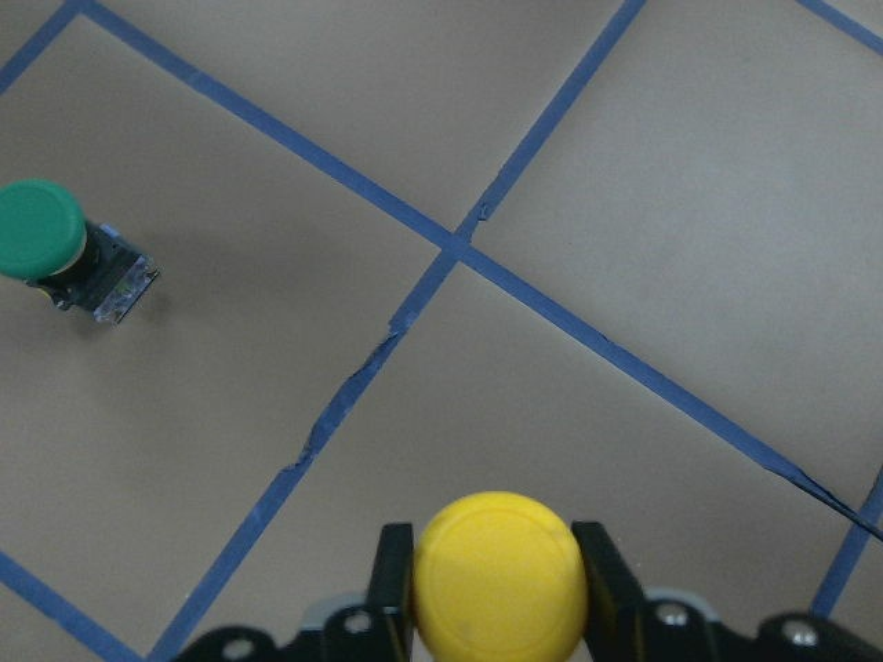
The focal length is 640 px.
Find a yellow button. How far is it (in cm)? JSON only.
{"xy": [501, 596], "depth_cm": 13.4}
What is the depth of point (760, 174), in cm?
33.8
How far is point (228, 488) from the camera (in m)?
0.294
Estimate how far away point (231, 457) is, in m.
0.296
